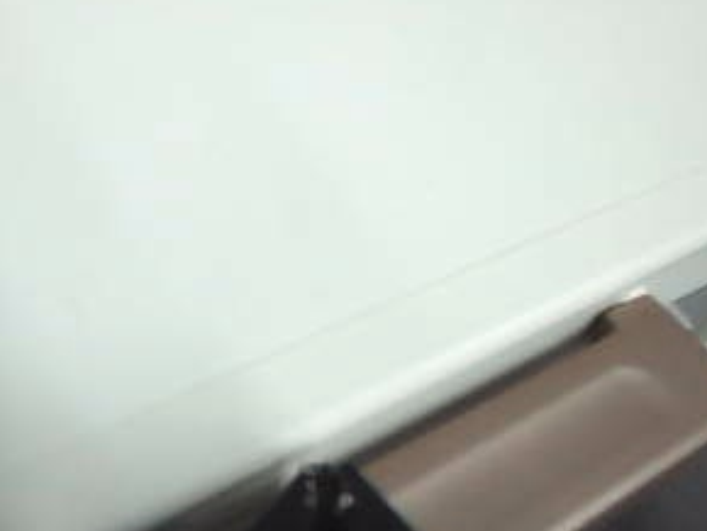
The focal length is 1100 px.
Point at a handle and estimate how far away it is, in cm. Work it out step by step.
Location: (566, 437)
Endpoints: (521, 377), (607, 510)
Size in the image = sqrt((607 - 521)^2 + (510 - 377)^2) = 158 px
Physical size: about 2.4 cm
Depth = focal length * physical size / size in the image = 1100 * 2.4 / 158 = 16.7 cm
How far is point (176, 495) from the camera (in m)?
0.134
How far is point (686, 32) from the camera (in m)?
0.219
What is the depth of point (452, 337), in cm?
15.9
